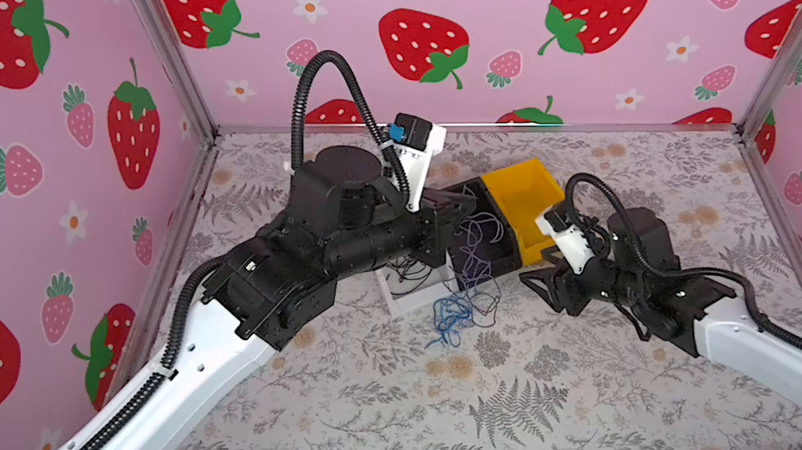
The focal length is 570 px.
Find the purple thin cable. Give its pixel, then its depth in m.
(454, 230), 0.616 m
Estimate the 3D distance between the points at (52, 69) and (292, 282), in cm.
58.0
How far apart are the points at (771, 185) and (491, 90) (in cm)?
62.6
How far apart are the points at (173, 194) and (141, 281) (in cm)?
20.6
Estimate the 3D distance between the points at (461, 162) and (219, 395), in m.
0.794
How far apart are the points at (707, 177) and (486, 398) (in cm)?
64.6
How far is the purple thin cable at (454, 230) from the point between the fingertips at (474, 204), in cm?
4.6
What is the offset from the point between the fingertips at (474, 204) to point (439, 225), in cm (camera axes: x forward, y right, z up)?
-9.8, -3.8, -1.7
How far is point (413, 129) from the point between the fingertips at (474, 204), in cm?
13.9
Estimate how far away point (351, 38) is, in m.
1.101
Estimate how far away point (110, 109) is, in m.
0.927
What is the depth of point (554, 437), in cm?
83.6
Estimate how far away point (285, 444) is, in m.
0.828
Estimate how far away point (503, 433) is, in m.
0.838
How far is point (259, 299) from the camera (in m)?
0.444
